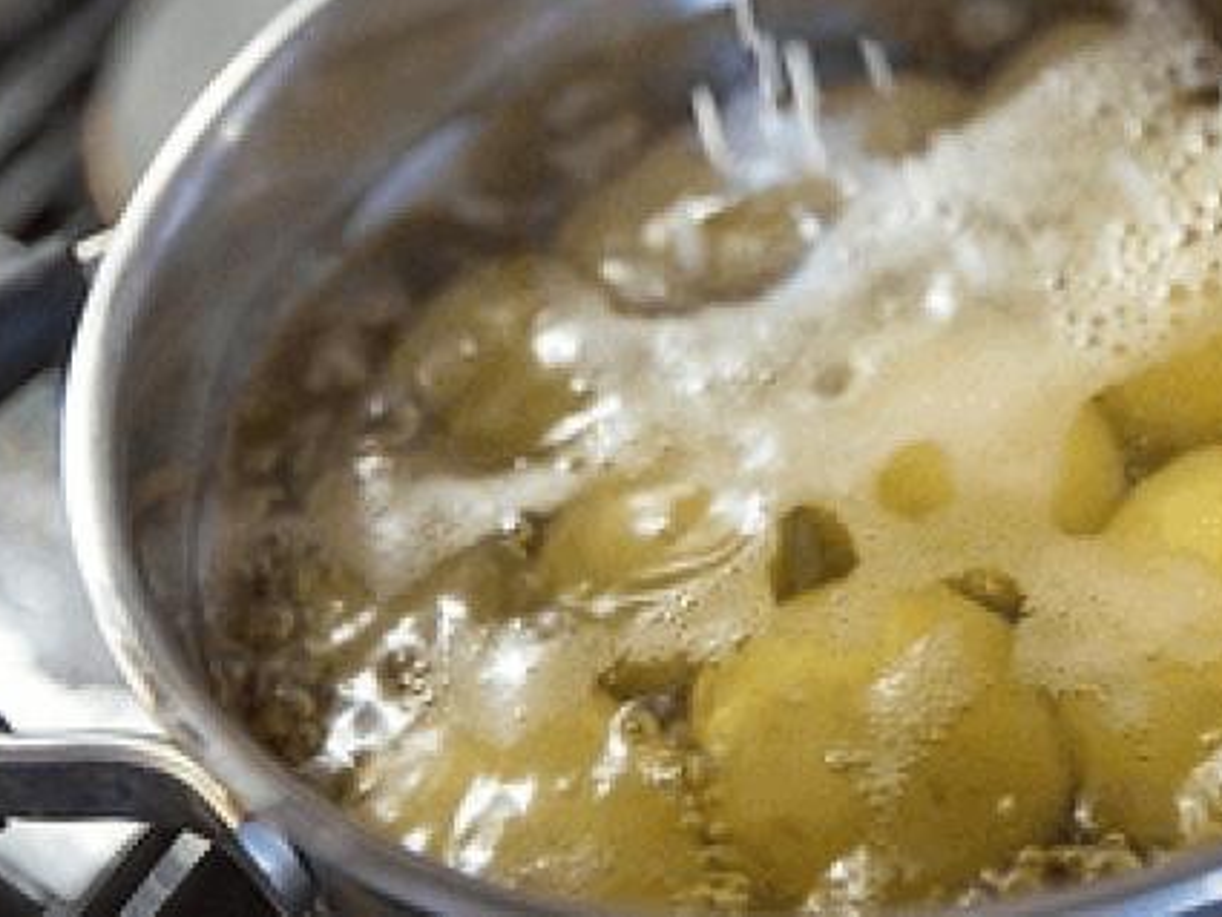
width check, the yellow potato at (878, 745) vs 2 cm: is it wider
Answer:
yes
